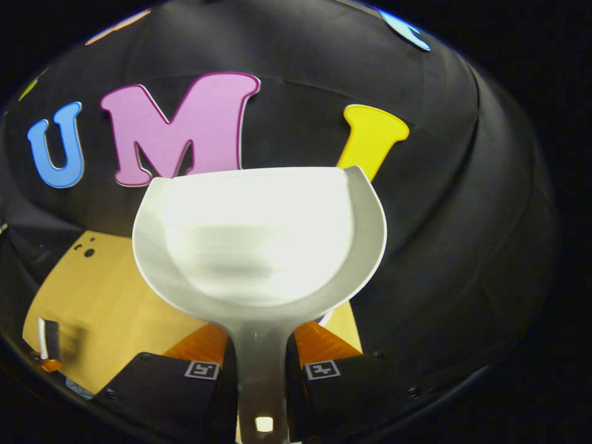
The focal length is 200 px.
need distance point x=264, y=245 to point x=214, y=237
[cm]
They're about 4.5 centimeters apart.
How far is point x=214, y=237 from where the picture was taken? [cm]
Somewhere near 16.0 centimeters.
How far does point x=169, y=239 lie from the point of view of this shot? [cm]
Approximately 15.2 centimeters.
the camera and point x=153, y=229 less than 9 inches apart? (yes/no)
Yes.
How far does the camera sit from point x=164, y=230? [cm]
Point x=164, y=230 sits about 15.2 centimeters away.
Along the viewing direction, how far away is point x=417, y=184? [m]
Roughly 0.365 meters.
